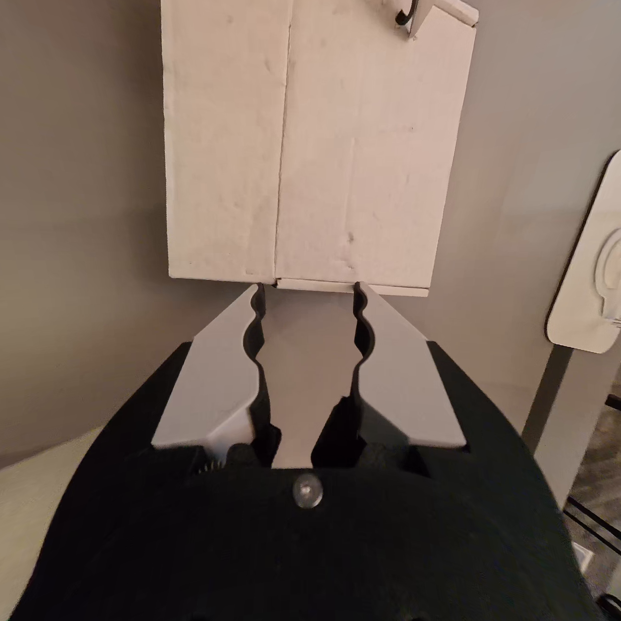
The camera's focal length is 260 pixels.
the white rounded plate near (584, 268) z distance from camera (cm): 31
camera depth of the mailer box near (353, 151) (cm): 14
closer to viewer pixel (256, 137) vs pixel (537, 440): pixel (256, 137)
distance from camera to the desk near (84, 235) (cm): 15
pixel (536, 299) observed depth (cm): 30
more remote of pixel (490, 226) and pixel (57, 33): pixel (490, 226)
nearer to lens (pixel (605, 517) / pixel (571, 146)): pixel (571, 146)
